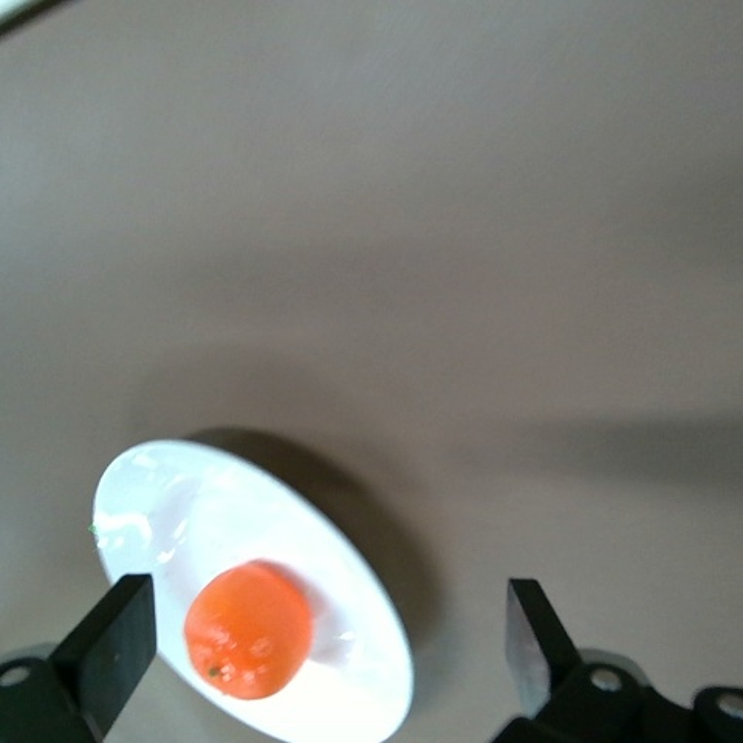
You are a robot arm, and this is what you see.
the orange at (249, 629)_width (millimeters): 74
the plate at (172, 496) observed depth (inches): 14.1
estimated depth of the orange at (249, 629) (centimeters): 33.1
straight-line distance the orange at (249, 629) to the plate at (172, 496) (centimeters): 9.0
